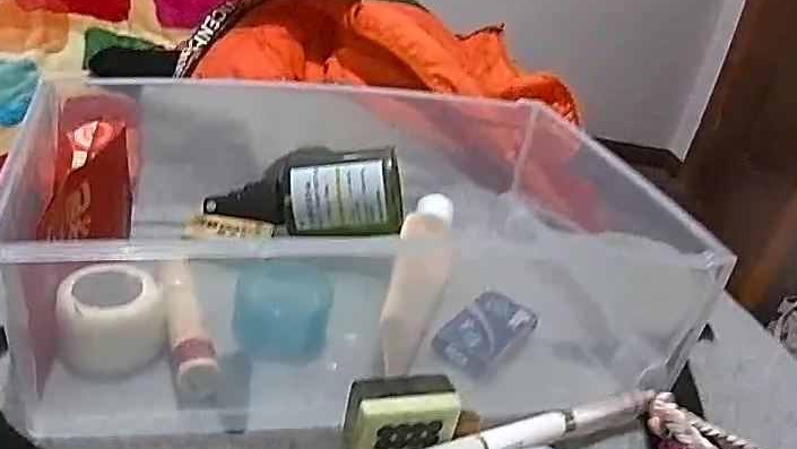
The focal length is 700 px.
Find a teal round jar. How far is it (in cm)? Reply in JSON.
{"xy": [283, 299], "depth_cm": 19.9}
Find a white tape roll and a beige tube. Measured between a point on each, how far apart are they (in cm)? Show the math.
White tape roll: pixel (111, 302), depth ≈ 18.8 cm
Beige tube: pixel (417, 274), depth ≈ 20.2 cm
Difference in the image plane ≈ 8.7 cm
Depth difference = 20.2 − 18.8 = 1.4 cm
Total distance = √(difference in the image plane² + depth difference²) = √(8.7² + 1.4²) = 8.8 cm
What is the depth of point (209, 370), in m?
0.212
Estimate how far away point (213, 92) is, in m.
0.311
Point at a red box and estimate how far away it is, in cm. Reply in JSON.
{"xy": [89, 161], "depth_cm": 26.4}
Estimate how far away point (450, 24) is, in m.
1.876
